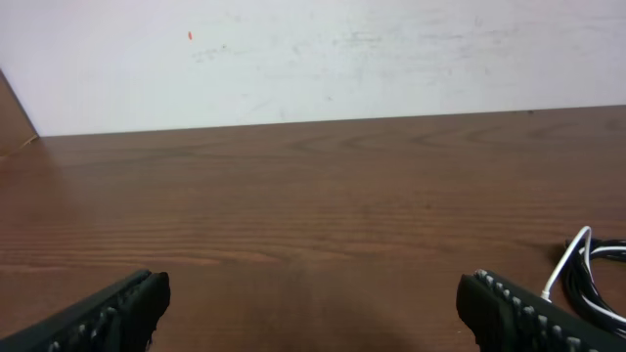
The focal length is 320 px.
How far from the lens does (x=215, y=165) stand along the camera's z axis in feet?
1.611

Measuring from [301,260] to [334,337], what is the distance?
0.087m

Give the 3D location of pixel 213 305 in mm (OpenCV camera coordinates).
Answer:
(-90, 114, 280)

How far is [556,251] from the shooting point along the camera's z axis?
0.309 metres

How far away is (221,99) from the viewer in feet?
1.940

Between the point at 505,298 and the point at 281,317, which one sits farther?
the point at 281,317

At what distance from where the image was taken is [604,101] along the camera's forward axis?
59.7 centimetres

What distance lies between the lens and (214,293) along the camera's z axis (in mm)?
291

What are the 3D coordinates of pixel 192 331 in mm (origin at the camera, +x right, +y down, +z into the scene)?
(-101, 128, 260)

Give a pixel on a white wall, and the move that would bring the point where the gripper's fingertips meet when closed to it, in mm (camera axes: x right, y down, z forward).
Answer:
[313, 59], offset (-2, -239, 461)

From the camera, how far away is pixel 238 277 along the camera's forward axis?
12.06 inches

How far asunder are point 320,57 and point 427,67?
0.632 feet

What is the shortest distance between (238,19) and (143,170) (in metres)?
0.290

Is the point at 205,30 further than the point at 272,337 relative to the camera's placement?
Yes

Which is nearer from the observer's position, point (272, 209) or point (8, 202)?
point (272, 209)

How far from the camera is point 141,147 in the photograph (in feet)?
1.854

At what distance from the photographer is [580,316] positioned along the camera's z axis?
25.2 centimetres

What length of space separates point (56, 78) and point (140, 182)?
0.307 m
